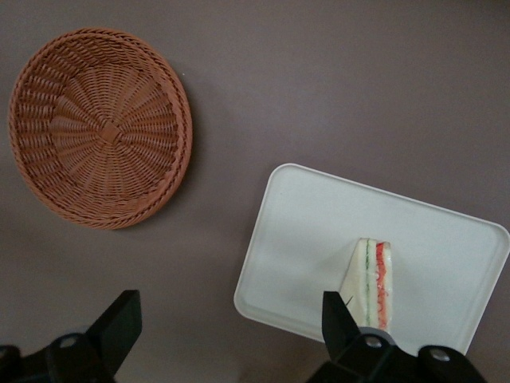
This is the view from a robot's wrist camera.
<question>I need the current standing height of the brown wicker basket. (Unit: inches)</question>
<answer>2.2 inches</answer>
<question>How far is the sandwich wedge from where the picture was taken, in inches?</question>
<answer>18.1 inches</answer>
